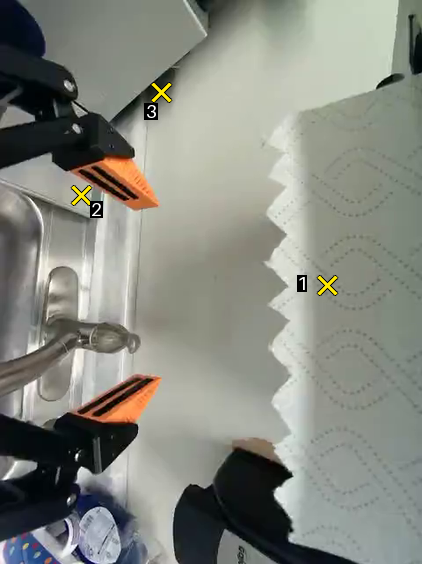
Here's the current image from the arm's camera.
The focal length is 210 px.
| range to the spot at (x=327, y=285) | 9.1 centimeters. |
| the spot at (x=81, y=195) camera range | 47.0 centimeters. |
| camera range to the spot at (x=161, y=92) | 49.2 centimeters. |
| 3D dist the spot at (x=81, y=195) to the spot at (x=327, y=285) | 54.1 centimeters. |
